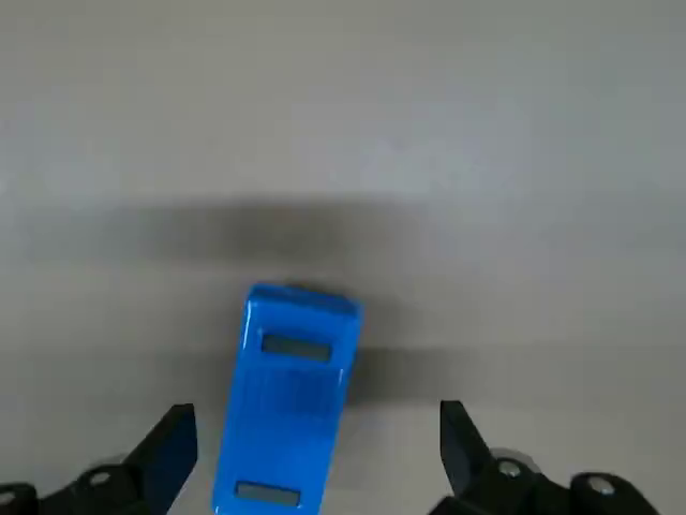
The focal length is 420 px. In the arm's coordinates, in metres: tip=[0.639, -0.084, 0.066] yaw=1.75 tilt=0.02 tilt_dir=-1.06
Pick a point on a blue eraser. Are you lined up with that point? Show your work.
Blue eraser: at (298, 333)
Where the gripper would land: (325, 378)
Gap right in the picture ≈ -0.012 m
Gap up in the picture ≈ 0.020 m
Picture right, in the arm's axes = (cos(yaw), sin(yaw)) = (cos(1.75), sin(1.75)) = (-0.178, 0.984)
Picture up, in the arm's axes = (-sin(yaw), cos(yaw)) = (-0.984, -0.178)
Move = gap right × picture right + gap up × picture up = -0.012 × (-0.178, 0.984) + 0.020 × (-0.984, -0.178) = (-0.018, -0.015) m
Target = tip + move = (0.639, -0.084) + (-0.018, -0.015) = (0.621, -0.099) m
Length of the move = √((-0.018)² + (-0.015)²) = 0.023 m
Lined up (within 0.02 m)? 0.023 ≥ 0.02, so no
